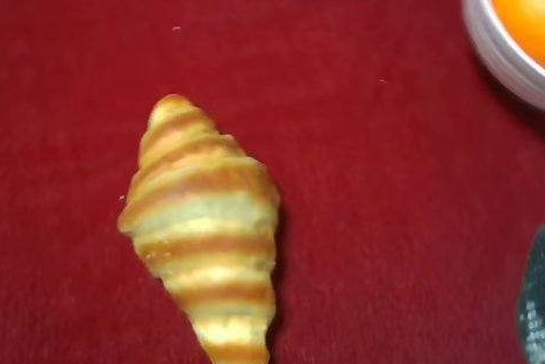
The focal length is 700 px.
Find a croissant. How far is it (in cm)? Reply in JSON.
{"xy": [206, 228], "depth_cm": 35.8}
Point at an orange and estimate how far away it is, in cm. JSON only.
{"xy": [538, 0], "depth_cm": 41.7}
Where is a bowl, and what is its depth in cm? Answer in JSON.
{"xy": [487, 33], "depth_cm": 40.4}
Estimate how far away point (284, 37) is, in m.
0.459
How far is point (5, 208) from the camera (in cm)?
40.1
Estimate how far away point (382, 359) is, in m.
0.386
